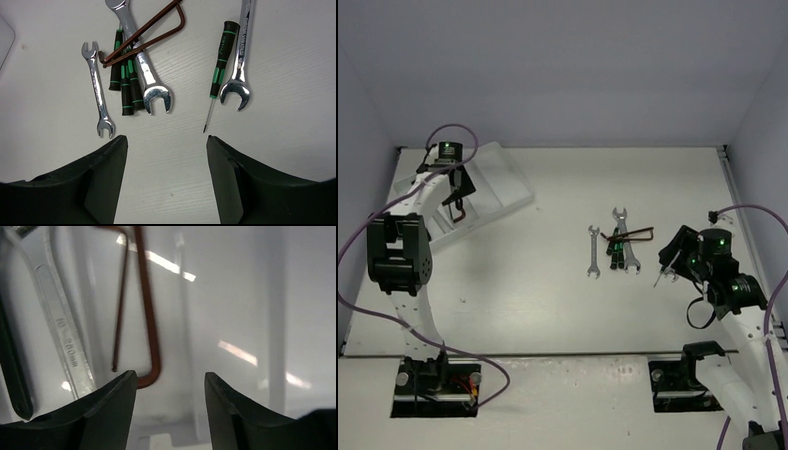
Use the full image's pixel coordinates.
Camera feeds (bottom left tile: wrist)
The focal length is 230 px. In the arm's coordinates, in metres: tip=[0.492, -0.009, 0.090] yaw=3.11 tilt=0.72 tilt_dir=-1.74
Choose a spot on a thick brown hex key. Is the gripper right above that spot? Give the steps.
Thick brown hex key: pixel (146, 305)
Where the gripper would land: (164, 357)
Offset right in the picture ~ -0.015 m
Offset up in the picture ~ 0.047 m
Picture right, in the arm's axes = (cos(yaw), sin(yaw)) = (cos(3.11), sin(3.11)) = (-1.000, 0.032)
Picture up, in the arm's axes = (-sin(yaw), cos(yaw)) = (-0.032, -1.000)
Move = offset right * picture right + offset up * picture up = -0.015 * (-1.000, 0.032) + 0.047 * (-0.032, -1.000) = (0.013, -0.047) m
New position = tip + move = (0.492, -0.009) + (0.013, -0.047) = (0.505, -0.056) m
Distance to move = sqrt(0.013**2 + (-0.047)**2) = 0.049 m
Lined up (within 0.02 m)? 0.049 >= 0.02, so no
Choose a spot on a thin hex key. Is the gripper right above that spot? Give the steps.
Thin hex key: pixel (120, 299)
Where the gripper would land: (164, 357)
Offset right in the picture ~ -0.038 m
Offset up in the picture ~ 0.051 m
Picture right, in the arm's axes = (cos(yaw), sin(yaw)) = (cos(3.11), sin(3.11)) = (-1.000, 0.032)
Picture up, in the arm's axes = (-sin(yaw), cos(yaw)) = (-0.032, -1.000)
Move = offset right * picture right + offset up * picture up = -0.038 * (-1.000, 0.032) + 0.051 * (-0.032, -1.000) = (0.036, -0.052) m
New position = tip + move = (0.492, -0.009) + (0.036, -0.052) = (0.528, -0.061) m
Distance to move = sqrt(0.036**2 + (-0.052)**2) = 0.063 m
Lined up (within 0.02 m)? 0.063 >= 0.02, so no
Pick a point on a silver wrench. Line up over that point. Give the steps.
Silver wrench: pixel (61, 329)
Where the gripper would land: (164, 357)
Offset right in the picture ~ -0.090 m
Offset up in the picture ~ 0.026 m
Picture right, in the arm's axes = (cos(yaw), sin(yaw)) = (cos(3.11), sin(3.11)) = (-1.000, 0.032)
Picture up, in the arm's axes = (-sin(yaw), cos(yaw)) = (-0.032, -1.000)
Move = offset right * picture right + offset up * picture up = -0.090 * (-1.000, 0.032) + 0.026 * (-0.032, -1.000) = (0.089, -0.029) m
New position = tip + move = (0.492, -0.009) + (0.089, -0.029) = (0.581, -0.038) m
Distance to move = sqrt(0.089**2 + (-0.029)**2) = 0.094 m
Lined up before moving (within 0.02 m)? 0.094 >= 0.02, so no
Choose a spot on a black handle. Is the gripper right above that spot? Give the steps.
Black handle: pixel (7, 358)
Where the gripper would land: (164, 357)
Offset right in the picture ~ -0.136 m
Offset up in the picture ~ 0.002 m
Picture right, in the arm's axes = (cos(yaw), sin(yaw)) = (cos(3.11), sin(3.11)) = (-1.000, 0.032)
Picture up, in the arm's axes = (-sin(yaw), cos(yaw)) = (-0.032, -1.000)
Move = offset right * picture right + offset up * picture up = -0.136 * (-1.000, 0.032) + 0.002 * (-0.032, -1.000) = (0.136, -0.006) m
New position = tip + move = (0.492, -0.009) + (0.136, -0.006) = (0.628, -0.015) m
Distance to move = sqrt(0.136**2 + (-0.006)**2) = 0.136 m
Lined up (within 0.02 m)? 0.136 >= 0.02, so no
